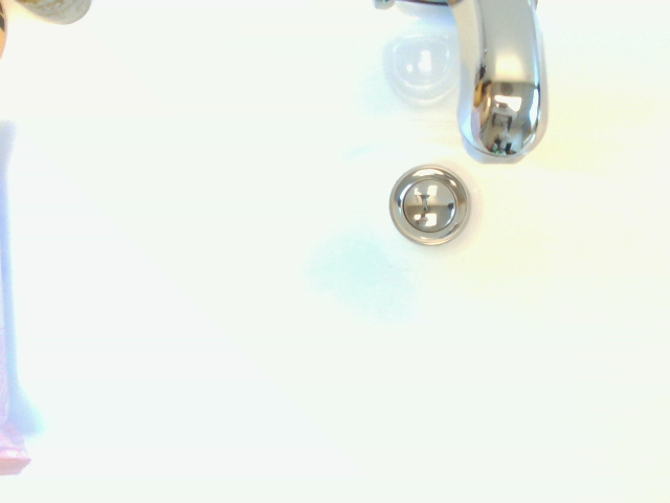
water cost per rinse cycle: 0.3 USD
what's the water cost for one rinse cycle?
0.3 USD

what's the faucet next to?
the drain

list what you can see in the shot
A chrome faucet, a metal drain, a white basin, something pink at the left edge and part of an object in the top left corner.

the depth at point (x=424, y=450) (centimetres)?
About 38.9cm.

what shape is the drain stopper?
It's round.

What's the z-distance of the round metal drain near (x=429, y=204) from the camera (centimetres)?
About 39.8cm from the camera.

